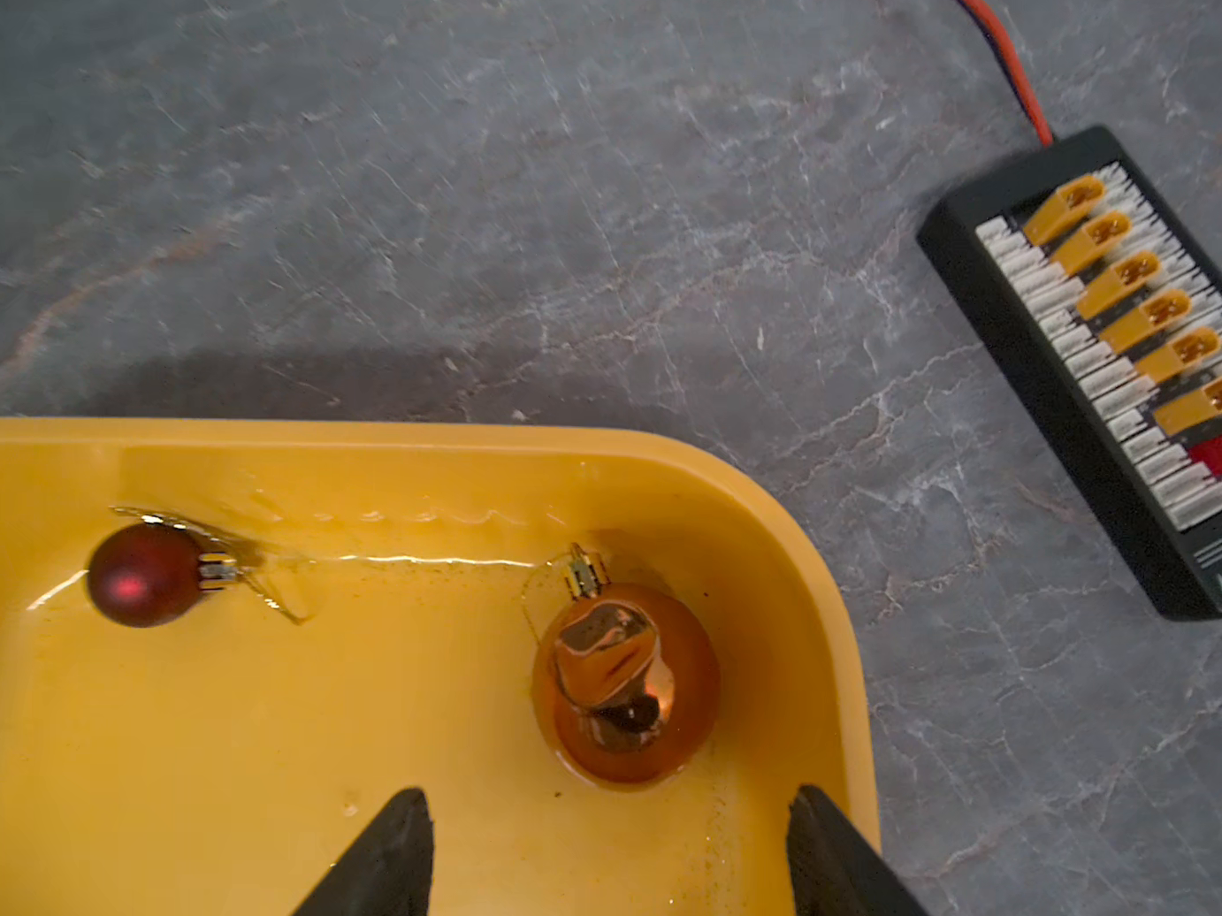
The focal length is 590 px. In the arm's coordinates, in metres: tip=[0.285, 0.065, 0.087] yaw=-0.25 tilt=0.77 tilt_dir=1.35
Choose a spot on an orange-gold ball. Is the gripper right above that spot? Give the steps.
Orange-gold ball: pixel (624, 686)
Spot straight below the gripper: (641, 784)
Offset right in the picture ≈ -0.005 m
Offset up in the picture ≈ 0.023 m
Picture right, in the arm's axes = (cos(yaw), sin(yaw)) = (cos(-0.25), sin(-0.25)) = (0.969, -0.247)
Picture up, in the arm's axes = (-sin(yaw), cos(yaw)) = (0.247, 0.969)
Move = offset right × picture right + offset up × picture up = -0.005 × (0.969, -0.247) + 0.023 × (0.247, 0.969) = (0.001, 0.024) m
New position = tip + move = (0.285, 0.065) + (0.001, 0.024) = (0.286, 0.089) m
Length of the move = √(0.001² + 0.024²) = 0.024 m
Lined up (within 0.02 m)? 0.024 ≥ 0.02, so no
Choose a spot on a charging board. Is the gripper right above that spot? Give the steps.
Charging board: pixel (1157, 368)
Spot straight below the gripper: (641, 784)
Offset right in the picture ≈ 0.155 m
Offset up in the picture ≈ 0.110 m
Picture right, in the arm's axes = (cos(yaw), sin(yaw)) = (cos(-0.25), sin(-0.25)) = (0.969, -0.247)
Picture up, in the arm's axes = (-sin(yaw), cos(yaw)) = (0.247, 0.969)
Move = offset right × picture right + offset up × picture up = 0.155 × (0.969, -0.247) + 0.110 × (0.247, 0.969) = (0.177, 0.068) m
New position = tip + move = (0.285, 0.065) + (0.177, 0.068) = (0.462, 0.133) m
Length of the move = √(0.177² + 0.068²) = 0.190 m
Lined up (within 0.02 m)? 0.190 ≥ 0.02, so no
